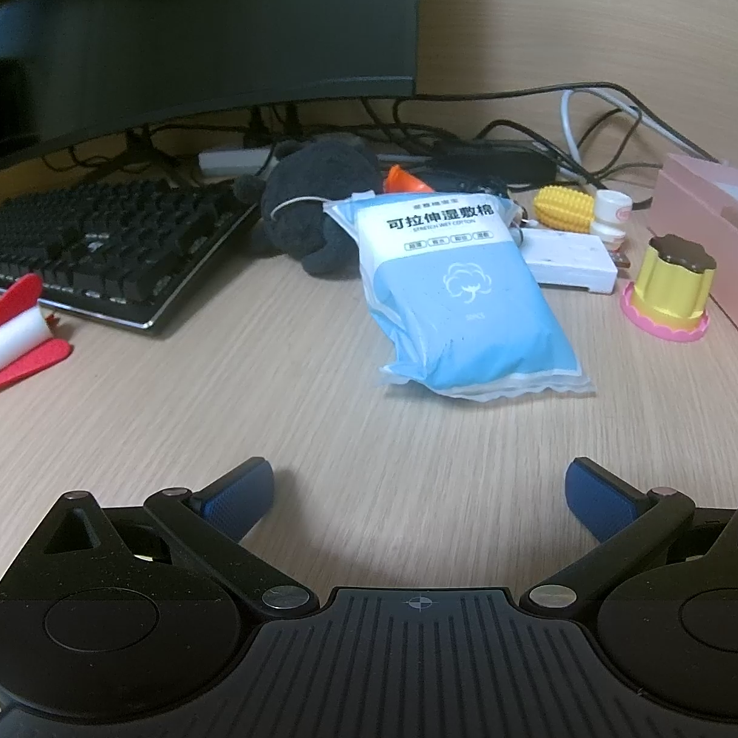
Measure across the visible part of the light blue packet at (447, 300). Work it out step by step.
Real size ≈ 6.6 cm
Edge pixels: (379, 325), (530, 271)
Size in the image = √((530 − 379)² + (325 − 271)²) = 160 px
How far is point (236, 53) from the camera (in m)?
0.295
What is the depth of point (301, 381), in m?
0.195
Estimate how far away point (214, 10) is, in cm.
27.0
